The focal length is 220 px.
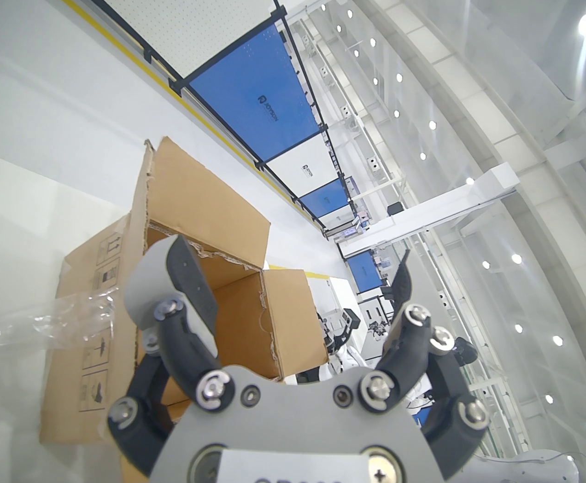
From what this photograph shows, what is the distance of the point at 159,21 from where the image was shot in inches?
59.21

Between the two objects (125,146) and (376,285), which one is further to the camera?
(376,285)

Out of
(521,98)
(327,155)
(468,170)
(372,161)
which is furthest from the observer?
(372,161)

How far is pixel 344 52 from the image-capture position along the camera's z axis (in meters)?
9.115

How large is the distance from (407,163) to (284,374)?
9.906 m

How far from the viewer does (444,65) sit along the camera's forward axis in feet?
21.176

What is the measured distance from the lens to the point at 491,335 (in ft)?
24.986

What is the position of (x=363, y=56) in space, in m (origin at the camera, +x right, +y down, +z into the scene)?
(2.957, -7.874, 8.899)

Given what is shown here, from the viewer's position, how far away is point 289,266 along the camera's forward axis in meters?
2.975

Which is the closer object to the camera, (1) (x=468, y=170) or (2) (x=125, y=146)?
(2) (x=125, y=146)

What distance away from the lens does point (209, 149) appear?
2.153 meters

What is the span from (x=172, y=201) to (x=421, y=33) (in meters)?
10.553

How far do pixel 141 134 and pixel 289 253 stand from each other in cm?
220.5

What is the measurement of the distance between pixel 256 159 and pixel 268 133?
46.7 centimetres

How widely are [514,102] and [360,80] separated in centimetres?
578.0

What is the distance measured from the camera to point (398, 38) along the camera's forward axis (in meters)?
7.362

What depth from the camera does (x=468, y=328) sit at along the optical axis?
795.9 centimetres

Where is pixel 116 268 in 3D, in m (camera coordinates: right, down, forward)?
(-0.191, 0.029, 0.234)

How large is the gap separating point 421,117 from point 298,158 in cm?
708.1

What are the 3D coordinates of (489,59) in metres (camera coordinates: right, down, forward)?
(5.614, -5.219, 5.492)

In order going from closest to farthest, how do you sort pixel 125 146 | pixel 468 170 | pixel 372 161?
pixel 125 146
pixel 468 170
pixel 372 161

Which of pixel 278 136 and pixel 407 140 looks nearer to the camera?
pixel 278 136

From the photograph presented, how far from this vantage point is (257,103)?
2.375m
